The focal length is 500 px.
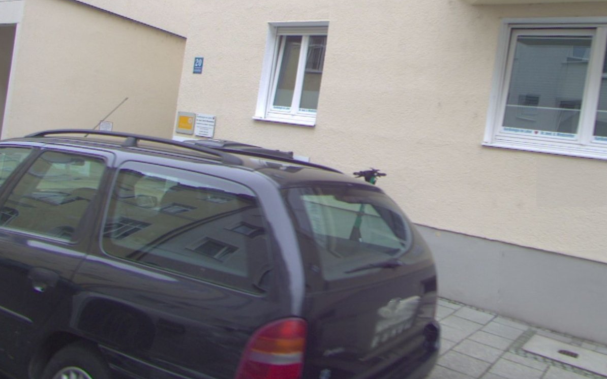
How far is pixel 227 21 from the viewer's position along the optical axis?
7.77 metres

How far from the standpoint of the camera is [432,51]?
5.64 metres

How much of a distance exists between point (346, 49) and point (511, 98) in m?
2.19

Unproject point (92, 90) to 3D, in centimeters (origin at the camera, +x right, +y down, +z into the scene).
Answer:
(-509, -235, 1285)

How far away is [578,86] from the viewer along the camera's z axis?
4.91 metres

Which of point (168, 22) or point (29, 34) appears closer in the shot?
point (29, 34)

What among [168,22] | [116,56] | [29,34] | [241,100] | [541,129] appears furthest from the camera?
[168,22]

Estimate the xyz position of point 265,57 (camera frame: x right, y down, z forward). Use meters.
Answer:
(-0.53, -1.84, 7.25)

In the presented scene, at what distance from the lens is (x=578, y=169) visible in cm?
468

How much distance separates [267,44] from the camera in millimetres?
7246

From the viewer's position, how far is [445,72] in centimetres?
555

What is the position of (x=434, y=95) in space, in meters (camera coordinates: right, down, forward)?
(1.51, -1.04, 5.61)

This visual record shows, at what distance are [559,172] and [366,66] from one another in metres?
2.64

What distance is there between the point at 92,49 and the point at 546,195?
11.4 meters

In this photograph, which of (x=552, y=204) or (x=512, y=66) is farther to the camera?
(x=512, y=66)

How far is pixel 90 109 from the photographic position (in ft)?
42.4

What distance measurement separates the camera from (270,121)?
23.4ft

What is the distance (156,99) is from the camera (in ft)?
46.4

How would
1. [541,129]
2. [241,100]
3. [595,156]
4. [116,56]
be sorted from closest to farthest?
[595,156]
[541,129]
[241,100]
[116,56]

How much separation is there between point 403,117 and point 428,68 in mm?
611

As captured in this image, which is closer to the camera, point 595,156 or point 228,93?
point 595,156

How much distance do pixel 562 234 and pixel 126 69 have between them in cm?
1168

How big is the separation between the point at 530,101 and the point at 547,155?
0.69m
